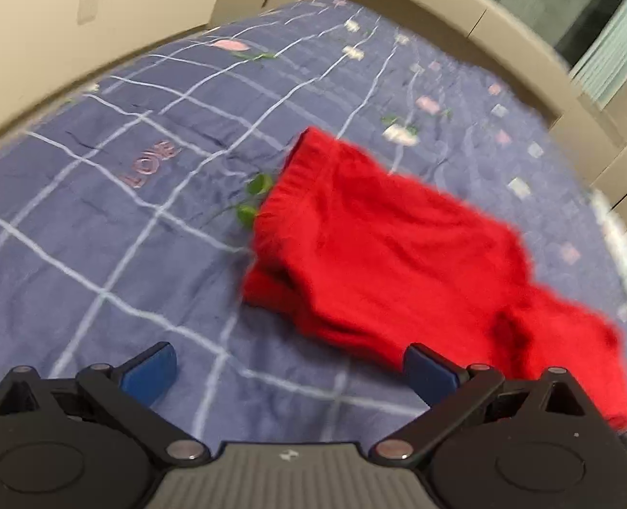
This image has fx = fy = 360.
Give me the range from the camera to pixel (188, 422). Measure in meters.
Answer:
about 0.132 m
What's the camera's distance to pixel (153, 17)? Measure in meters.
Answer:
about 1.139 m
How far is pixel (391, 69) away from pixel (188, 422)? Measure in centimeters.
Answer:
about 69.5 cm
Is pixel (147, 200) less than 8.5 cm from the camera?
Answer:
no
